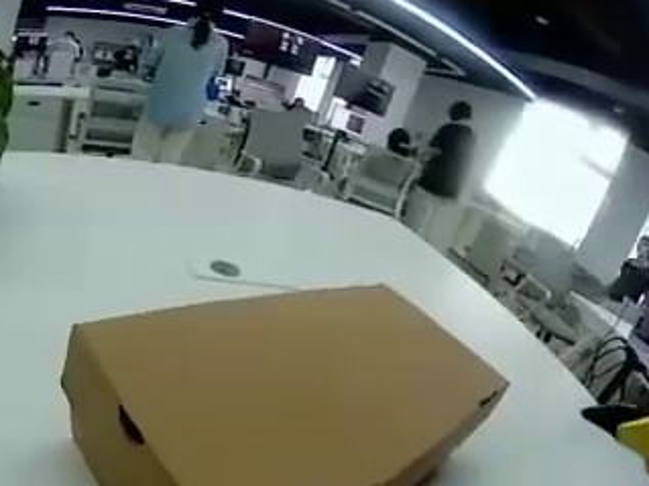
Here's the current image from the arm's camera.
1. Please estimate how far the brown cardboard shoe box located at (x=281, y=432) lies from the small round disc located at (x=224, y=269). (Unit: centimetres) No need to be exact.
38 cm.
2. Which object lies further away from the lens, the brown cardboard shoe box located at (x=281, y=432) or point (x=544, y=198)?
Point (x=544, y=198).
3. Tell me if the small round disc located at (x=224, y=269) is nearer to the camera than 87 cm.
Yes.
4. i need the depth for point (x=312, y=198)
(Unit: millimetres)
1147 mm.
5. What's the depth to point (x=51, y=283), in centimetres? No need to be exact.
37 cm.
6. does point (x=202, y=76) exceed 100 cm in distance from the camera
Yes.
